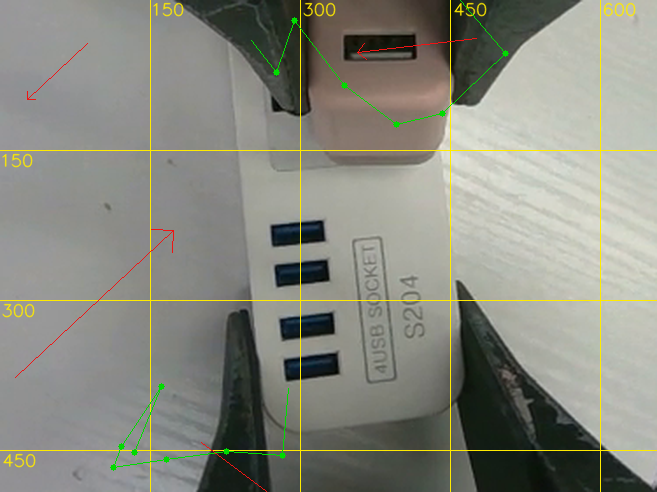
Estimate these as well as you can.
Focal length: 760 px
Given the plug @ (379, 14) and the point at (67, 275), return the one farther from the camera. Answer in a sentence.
The point at (67, 275) lies farther out.
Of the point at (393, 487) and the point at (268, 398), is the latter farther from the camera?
Nope.
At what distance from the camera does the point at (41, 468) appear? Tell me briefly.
Approximately 0.207 m.
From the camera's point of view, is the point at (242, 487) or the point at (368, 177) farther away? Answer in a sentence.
My answer is the point at (368, 177).
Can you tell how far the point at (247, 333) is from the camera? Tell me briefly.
Roughly 0.189 m from the viewpoint.
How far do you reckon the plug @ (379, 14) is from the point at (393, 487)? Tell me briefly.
About 0.136 m.
